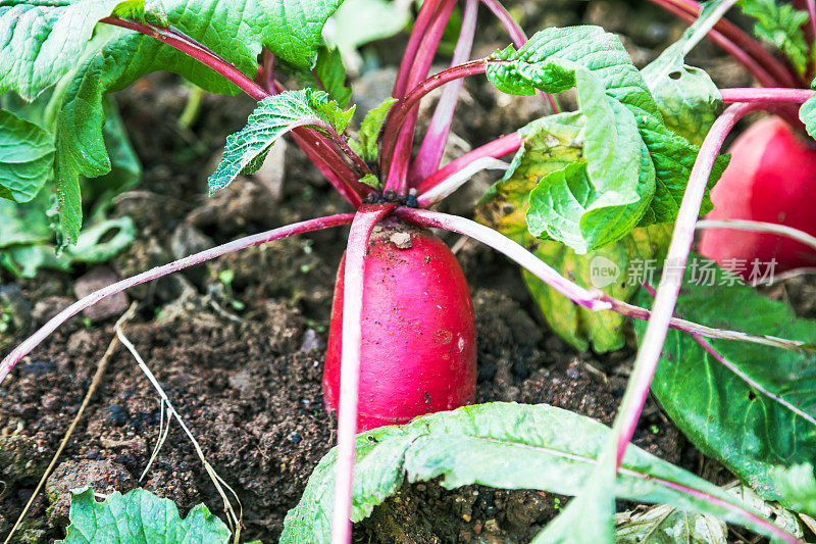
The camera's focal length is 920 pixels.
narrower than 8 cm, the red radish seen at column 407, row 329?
Yes
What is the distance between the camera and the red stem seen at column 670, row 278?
31.5 cm or so.
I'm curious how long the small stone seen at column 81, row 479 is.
Around 3.3 cm long.
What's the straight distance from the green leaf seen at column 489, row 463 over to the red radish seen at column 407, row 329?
About 8.8 cm, straight-line.
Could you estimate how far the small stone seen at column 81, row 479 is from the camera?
Looks like 36.5 cm.
